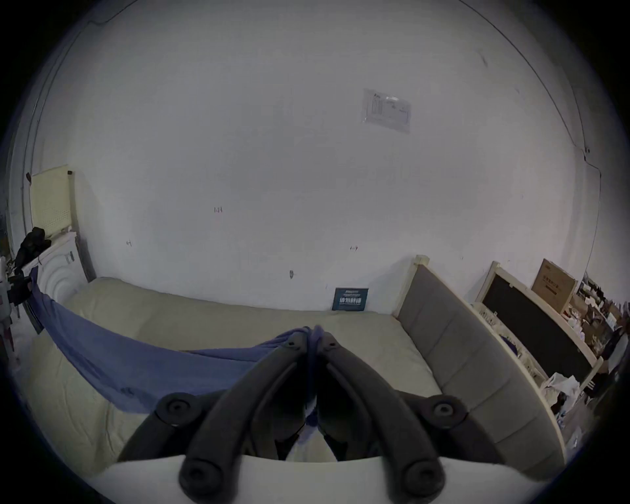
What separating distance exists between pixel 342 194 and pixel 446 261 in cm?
73.3

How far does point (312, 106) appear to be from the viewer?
585 mm

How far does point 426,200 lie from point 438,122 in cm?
40.8

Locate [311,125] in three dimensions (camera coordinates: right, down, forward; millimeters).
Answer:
(-15, -492, 617)

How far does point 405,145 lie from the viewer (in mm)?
666

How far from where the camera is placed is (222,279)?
831mm

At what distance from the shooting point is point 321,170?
2.268 ft

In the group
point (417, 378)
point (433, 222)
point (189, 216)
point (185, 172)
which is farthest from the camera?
point (433, 222)

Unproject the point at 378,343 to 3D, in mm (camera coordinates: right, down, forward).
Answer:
(271, 387, 710)

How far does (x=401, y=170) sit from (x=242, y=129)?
681 millimetres

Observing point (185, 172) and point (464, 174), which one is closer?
point (185, 172)

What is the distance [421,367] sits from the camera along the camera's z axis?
1.816ft

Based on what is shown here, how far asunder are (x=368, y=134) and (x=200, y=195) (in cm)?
74.3

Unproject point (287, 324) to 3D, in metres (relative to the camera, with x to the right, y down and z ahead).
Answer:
(-0.121, 0.323, 0.790)

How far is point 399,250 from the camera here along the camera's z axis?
2.811 ft

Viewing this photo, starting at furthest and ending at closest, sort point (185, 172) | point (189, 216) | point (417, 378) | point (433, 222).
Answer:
point (433, 222) > point (189, 216) > point (185, 172) > point (417, 378)

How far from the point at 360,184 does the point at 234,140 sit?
0.542 meters

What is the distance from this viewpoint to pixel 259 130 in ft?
1.986

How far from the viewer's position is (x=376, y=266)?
87.9 cm

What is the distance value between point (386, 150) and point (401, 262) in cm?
53.7

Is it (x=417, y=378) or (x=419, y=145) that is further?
(x=419, y=145)

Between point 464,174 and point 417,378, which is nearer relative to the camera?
point 417,378

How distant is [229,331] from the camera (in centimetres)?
68.7
